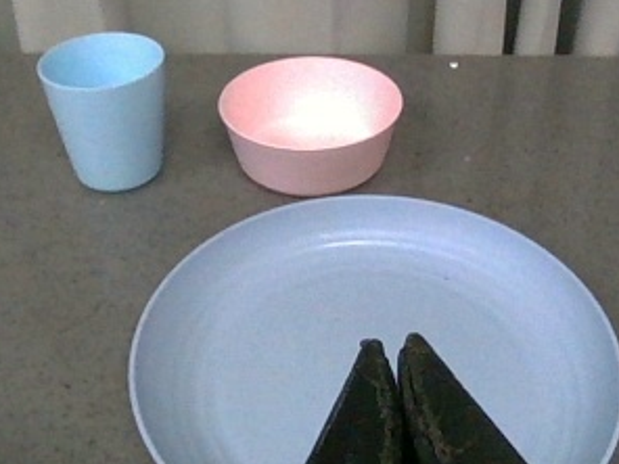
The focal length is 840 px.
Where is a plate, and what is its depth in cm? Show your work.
Position in the image: (251, 329)
Endpoints: (129, 391), (613, 332)
Apparent size = sqrt((613 - 129)^2 + (391 - 332)^2) = 488 px
Actual size ≈ 22.4 cm
Depth = focal length * actual size / apparent size = 840 * 22.4 / 488 = 38.6 cm
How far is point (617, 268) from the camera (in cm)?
48.0
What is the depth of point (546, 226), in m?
0.513
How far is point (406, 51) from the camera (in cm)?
73.3
